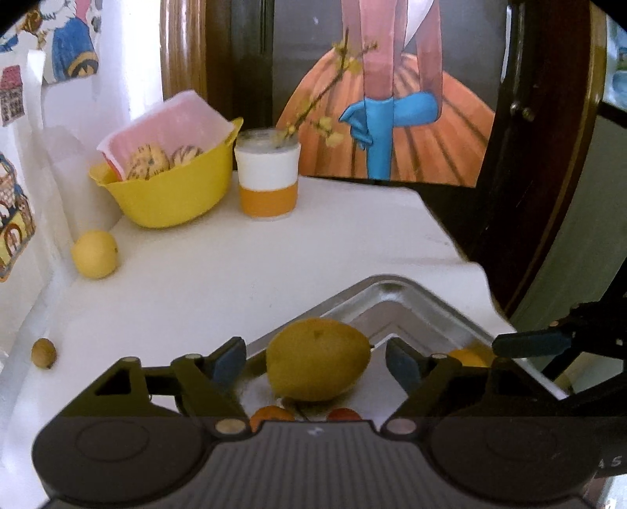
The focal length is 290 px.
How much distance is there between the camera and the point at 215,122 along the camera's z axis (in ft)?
1.11

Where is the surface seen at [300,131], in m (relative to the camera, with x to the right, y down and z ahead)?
(-0.035, -0.336, 0.637)

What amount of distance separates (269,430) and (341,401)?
0.14 m

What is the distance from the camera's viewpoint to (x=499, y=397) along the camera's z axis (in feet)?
0.20

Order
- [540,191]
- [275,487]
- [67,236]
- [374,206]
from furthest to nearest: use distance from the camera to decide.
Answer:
1. [540,191]
2. [374,206]
3. [67,236]
4. [275,487]

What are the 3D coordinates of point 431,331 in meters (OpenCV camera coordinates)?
(0.101, 0.051, 0.234)

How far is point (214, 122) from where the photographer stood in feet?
1.11

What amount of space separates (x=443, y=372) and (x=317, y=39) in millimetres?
676

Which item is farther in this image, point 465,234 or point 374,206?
point 465,234

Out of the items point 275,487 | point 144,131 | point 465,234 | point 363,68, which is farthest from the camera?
point 465,234

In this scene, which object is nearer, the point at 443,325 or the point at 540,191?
the point at 443,325

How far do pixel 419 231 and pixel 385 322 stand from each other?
7.06 inches

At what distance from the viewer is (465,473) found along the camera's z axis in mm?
38

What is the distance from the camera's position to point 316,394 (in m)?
0.17

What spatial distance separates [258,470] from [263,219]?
1.129 feet

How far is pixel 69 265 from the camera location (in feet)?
0.84

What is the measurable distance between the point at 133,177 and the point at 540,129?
923mm

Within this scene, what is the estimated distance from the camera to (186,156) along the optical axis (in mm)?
286

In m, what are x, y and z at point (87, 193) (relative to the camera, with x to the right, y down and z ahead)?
(-0.303, -0.105, 0.289)

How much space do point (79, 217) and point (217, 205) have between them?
0.667 ft

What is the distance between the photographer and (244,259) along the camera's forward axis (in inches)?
12.16

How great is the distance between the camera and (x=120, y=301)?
0.817ft
